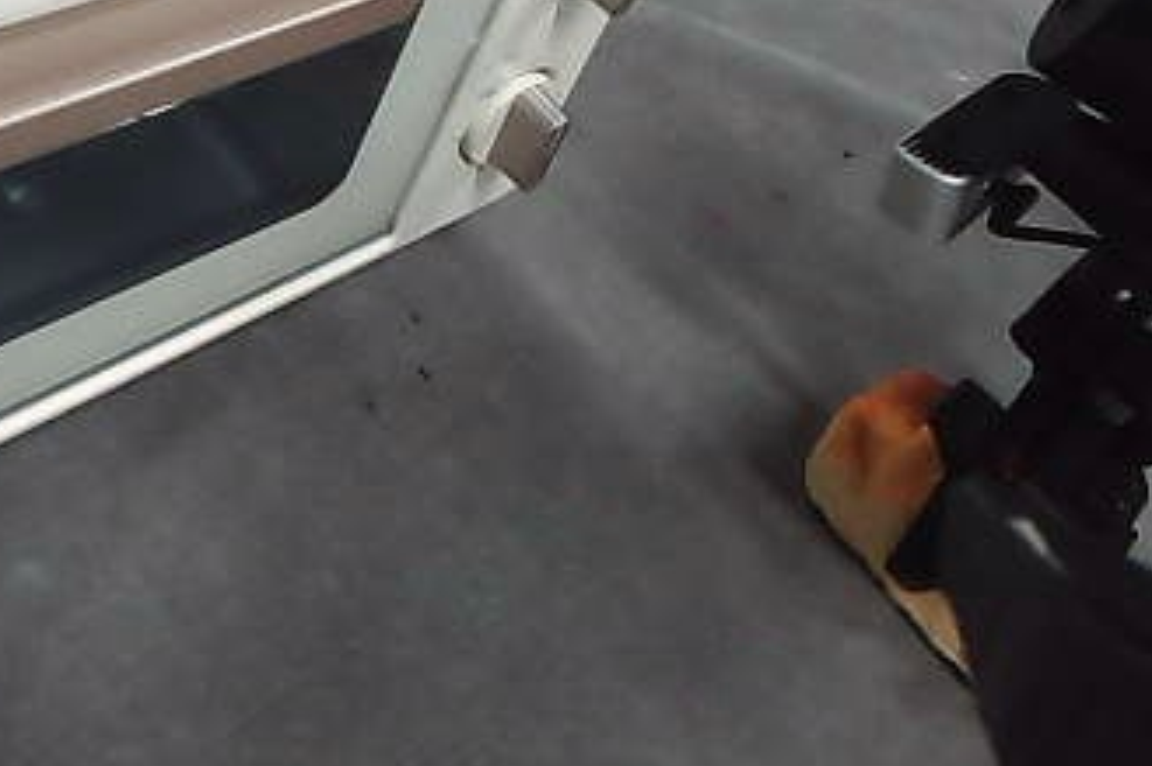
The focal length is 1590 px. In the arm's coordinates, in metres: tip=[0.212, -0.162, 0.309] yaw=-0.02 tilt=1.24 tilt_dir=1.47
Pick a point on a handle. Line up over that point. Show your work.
Handle: pixel (96, 57)
Going straight down, the gripper lands: below the picture
Gap right in the picture: about -0.032 m
Gap up in the picture: about 0.154 m
Picture right, in the arm's axes = (cos(yaw), sin(yaw)) = (cos(-0.02), sin(-0.02)) = (1.000, -0.020)
Picture up, in the arm's axes = (-sin(yaw), cos(yaw)) = (0.020, 1.000)
Move = gap right * picture right + gap up * picture up = -0.032 * (1.000, -0.020) + 0.154 * (0.020, 1.000) = (-0.029, 0.155) m
Goal = tip + move = (0.212, -0.162) + (-0.029, 0.155) = (0.183, -0.007) m
Distance to move = sqrt((-0.029)^2 + 0.155^2) = 0.158 m
Lined up before moving (within 0.02 m)? 0.158 >= 0.02, so no
